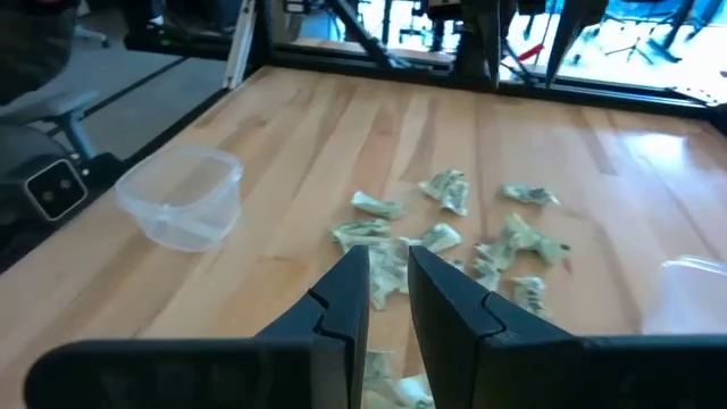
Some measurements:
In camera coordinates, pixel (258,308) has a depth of 27.4 cm.
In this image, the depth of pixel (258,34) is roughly 62.3 cm.
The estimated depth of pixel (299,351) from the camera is 3.6 cm.
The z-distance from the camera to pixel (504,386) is 5.2 cm.
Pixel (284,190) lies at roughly 38.6 cm from the camera.
